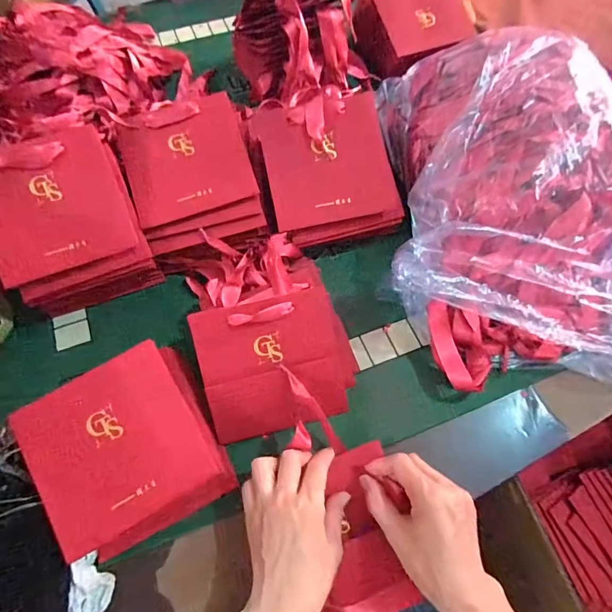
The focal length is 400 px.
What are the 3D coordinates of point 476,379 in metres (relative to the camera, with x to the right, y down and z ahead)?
(0.185, 0.079, 0.434)

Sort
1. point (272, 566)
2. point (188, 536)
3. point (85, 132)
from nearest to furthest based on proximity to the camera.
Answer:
point (272, 566)
point (188, 536)
point (85, 132)

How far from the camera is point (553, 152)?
1.299 ft

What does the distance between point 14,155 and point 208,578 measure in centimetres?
46.2

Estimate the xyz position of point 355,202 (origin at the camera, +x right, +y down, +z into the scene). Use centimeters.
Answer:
(5.8, -12.2, 46.9)

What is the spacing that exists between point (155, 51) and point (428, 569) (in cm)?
77.1

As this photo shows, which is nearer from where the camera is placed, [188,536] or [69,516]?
[69,516]

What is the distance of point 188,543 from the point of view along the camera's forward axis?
385mm

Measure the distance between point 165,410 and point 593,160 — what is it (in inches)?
19.21

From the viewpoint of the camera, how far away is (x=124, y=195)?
1.472 ft

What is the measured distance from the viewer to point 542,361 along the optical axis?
439 millimetres

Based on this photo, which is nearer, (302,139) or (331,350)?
(331,350)

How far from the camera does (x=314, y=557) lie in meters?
0.311

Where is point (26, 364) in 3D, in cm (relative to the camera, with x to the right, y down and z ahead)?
(-31.4, 6.5, 44.9)

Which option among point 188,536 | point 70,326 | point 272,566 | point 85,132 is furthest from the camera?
point 70,326

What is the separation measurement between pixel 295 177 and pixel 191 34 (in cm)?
45.5

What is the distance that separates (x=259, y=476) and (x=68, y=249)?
0.307 meters

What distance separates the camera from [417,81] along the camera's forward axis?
1.770 ft

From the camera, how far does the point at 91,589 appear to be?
360mm

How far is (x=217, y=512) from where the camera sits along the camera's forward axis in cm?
39.8

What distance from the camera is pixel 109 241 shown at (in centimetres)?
43.8

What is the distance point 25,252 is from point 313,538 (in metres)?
0.392
